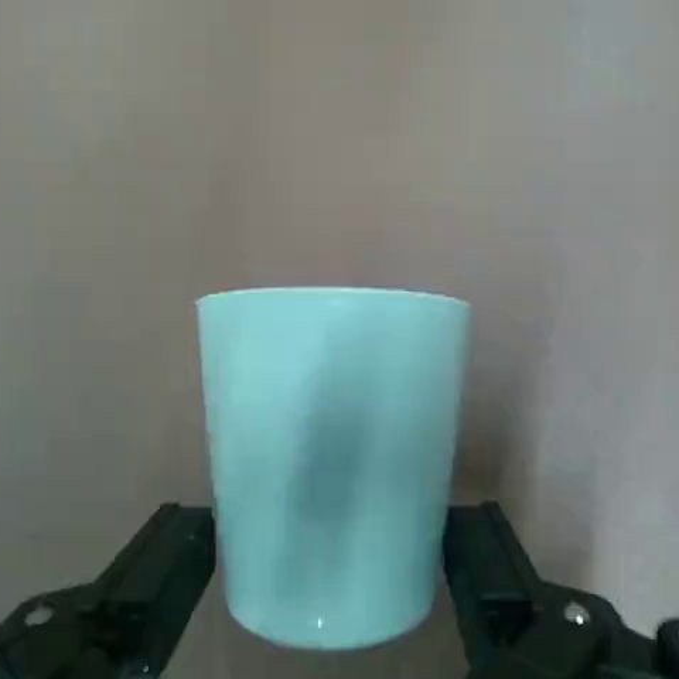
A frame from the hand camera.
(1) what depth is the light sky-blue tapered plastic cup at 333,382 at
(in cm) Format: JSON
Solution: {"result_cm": 11.8}
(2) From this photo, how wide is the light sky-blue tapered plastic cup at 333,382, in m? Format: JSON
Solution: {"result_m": 0.058}
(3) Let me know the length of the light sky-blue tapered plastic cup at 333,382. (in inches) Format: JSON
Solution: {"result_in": 3.2}
